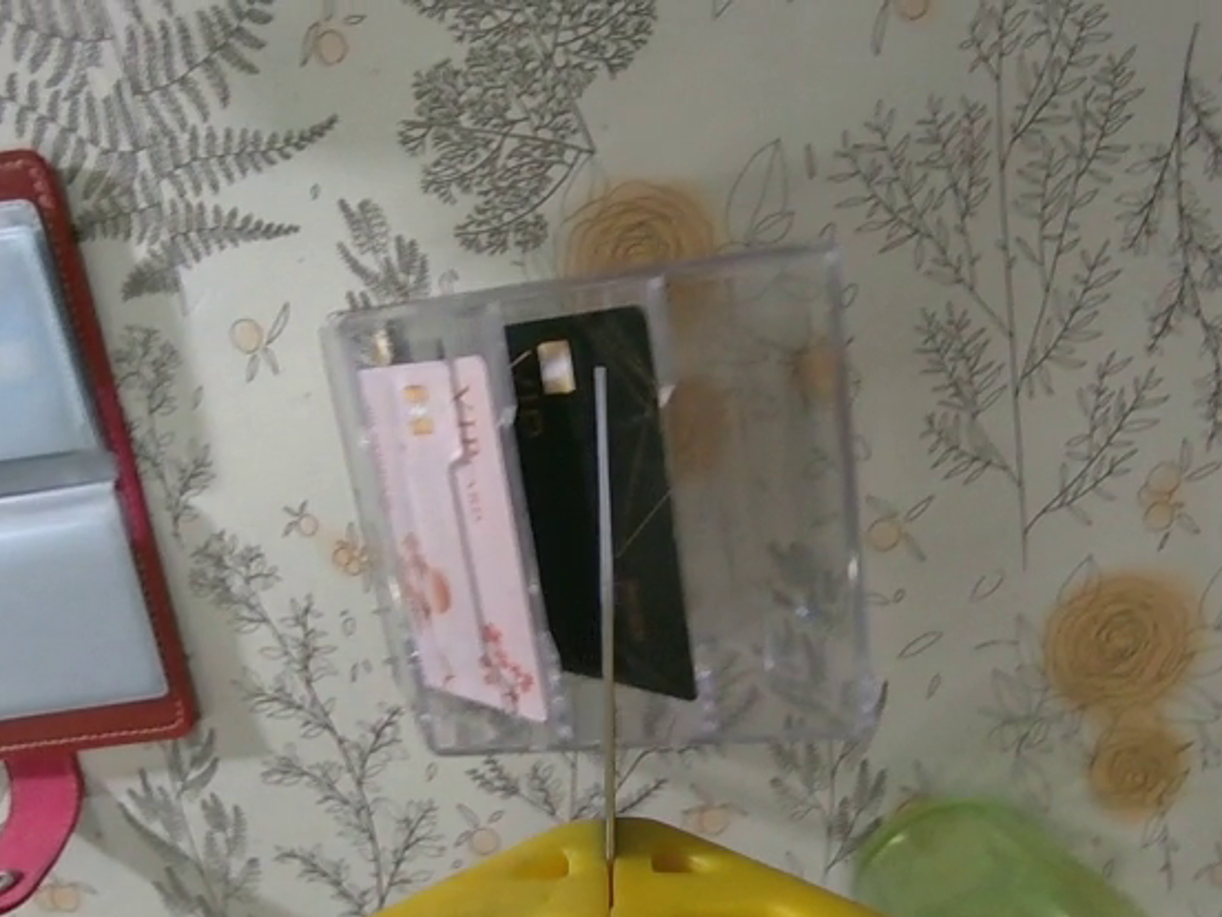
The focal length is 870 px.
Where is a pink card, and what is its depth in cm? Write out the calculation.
Position in the image: (430, 419)
Endpoints: (421, 363), (483, 703)
Span in pixels = √((483 - 421)² + (703 - 363)²) = 346 px
Physical span ≈ 8.5 cm
Depth = focal length × physical span / span in pixels = 870 × 8.5 / 346 = 21.4 cm
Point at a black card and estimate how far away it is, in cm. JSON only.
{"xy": [554, 353], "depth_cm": 18.5}
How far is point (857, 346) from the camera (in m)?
0.226
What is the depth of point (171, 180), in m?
0.215
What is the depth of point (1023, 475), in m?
0.235
